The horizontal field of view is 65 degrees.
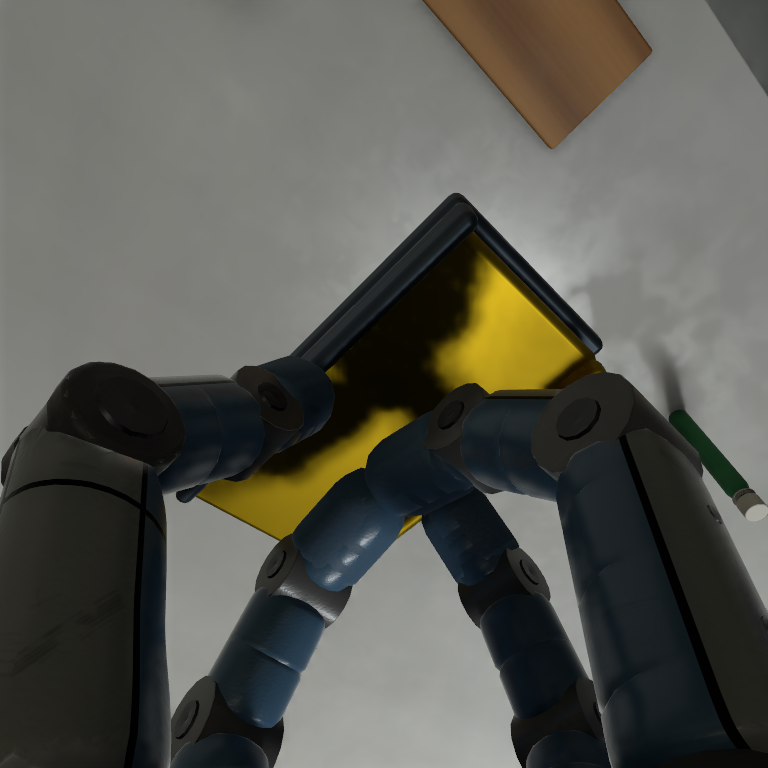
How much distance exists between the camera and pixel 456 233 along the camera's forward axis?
10.6 cm

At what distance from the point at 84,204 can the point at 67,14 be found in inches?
4.44

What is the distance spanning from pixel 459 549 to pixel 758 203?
427 mm

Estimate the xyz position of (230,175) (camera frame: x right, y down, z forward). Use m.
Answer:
(-0.104, -0.141, 0.409)

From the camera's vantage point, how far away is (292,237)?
432mm

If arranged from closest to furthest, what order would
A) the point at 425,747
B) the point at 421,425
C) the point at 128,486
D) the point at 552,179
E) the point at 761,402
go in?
the point at 128,486 → the point at 421,425 → the point at 552,179 → the point at 761,402 → the point at 425,747

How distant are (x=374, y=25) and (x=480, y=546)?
0.352 meters

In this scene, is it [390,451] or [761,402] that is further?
[761,402]

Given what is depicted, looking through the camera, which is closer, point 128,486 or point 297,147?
point 128,486

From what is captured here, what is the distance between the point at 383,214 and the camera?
1.396ft

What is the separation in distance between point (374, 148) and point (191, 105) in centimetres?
12.0

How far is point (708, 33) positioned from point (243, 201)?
0.315 m

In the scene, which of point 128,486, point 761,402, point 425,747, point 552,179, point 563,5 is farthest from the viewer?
point 425,747

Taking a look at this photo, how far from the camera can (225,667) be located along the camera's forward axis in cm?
10.4

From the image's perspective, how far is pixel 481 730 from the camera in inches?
29.13

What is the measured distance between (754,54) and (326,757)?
0.835 metres

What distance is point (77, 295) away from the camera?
17.65 inches

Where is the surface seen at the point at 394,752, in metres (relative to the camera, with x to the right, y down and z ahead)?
(0.013, 0.461, 0.758)

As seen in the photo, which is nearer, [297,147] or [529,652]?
[529,652]

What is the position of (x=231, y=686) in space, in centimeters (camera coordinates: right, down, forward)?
(-2.6, 5.1, 10.1)

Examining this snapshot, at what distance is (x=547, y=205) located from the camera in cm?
42.6

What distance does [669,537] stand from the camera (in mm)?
55

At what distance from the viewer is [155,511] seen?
0.062m
